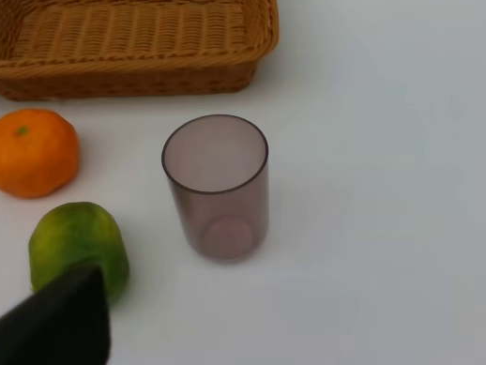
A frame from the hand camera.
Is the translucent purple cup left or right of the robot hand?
The answer is left.
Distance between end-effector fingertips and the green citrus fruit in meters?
About 0.294 m straight-line.
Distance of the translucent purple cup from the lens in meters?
The depth is 0.408 m.
